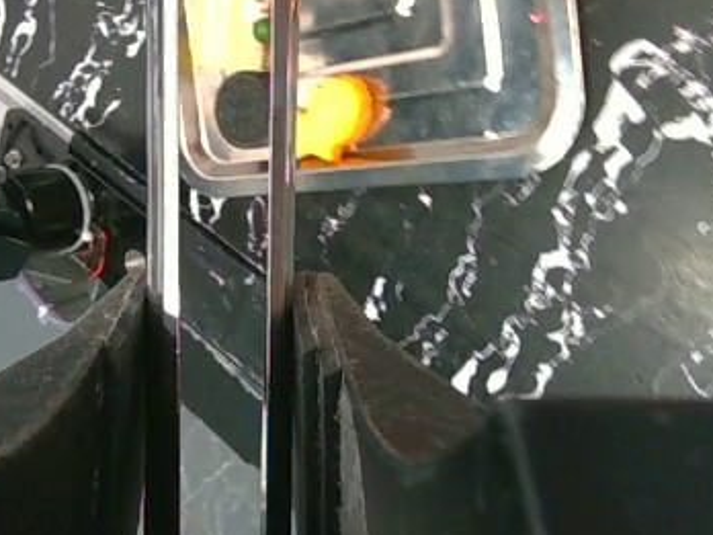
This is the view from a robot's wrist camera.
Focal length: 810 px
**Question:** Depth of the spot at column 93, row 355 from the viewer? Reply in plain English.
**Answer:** The estimated depth of the spot at column 93, row 355 from the camera is 0.096 m.

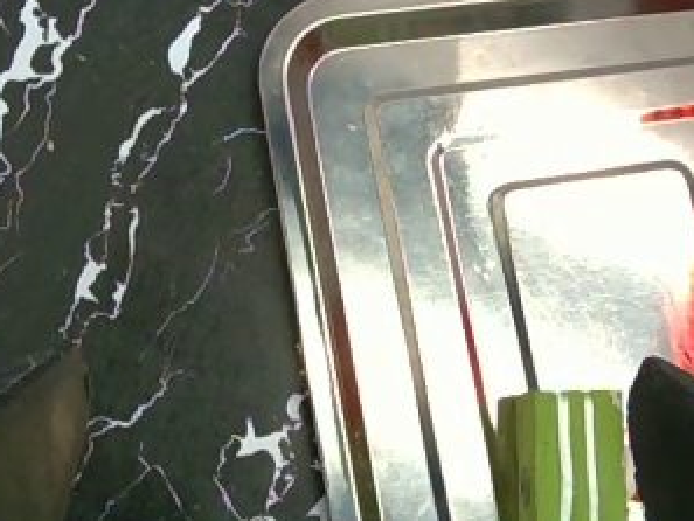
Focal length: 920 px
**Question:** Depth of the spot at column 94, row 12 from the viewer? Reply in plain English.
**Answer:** The estimated depth of the spot at column 94, row 12 from the camera is 0.366 m.

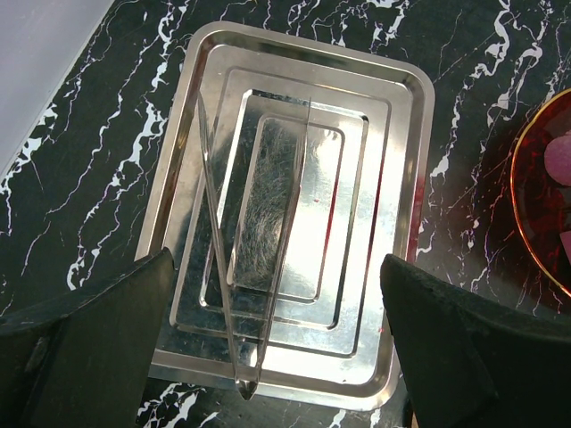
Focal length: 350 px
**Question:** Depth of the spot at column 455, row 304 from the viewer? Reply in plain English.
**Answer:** The estimated depth of the spot at column 455, row 304 from the camera is 0.088 m.

